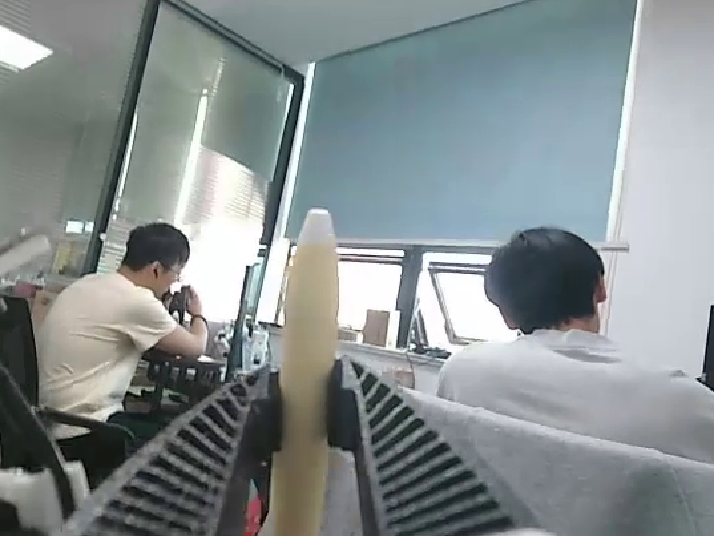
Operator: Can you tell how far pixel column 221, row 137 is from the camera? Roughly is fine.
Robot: Approximately 3.6 m
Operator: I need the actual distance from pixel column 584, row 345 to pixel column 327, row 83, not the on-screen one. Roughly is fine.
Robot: Approximately 3.1 m
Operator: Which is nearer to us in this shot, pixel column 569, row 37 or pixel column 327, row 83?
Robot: Pixel column 569, row 37
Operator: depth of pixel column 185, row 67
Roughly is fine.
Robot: Approximately 3.4 m
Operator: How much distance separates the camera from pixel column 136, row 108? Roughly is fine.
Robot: Approximately 3.3 m
